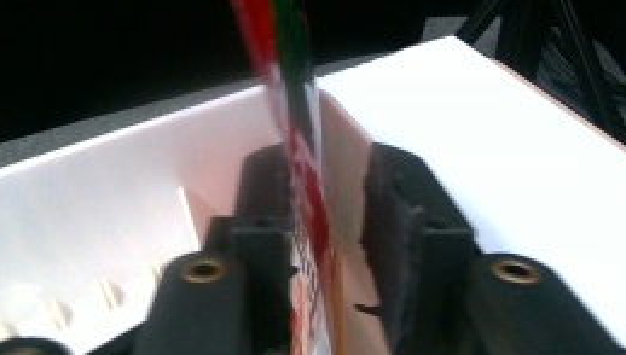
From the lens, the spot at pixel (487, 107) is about 14 inches away.
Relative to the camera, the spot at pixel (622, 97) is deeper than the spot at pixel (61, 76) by 8 inches.
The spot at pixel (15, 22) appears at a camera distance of 36 inches.
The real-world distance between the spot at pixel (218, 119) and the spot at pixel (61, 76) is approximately 38 inches.
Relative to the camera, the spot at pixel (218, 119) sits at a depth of 9 inches.
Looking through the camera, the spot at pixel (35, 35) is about 37 inches away.
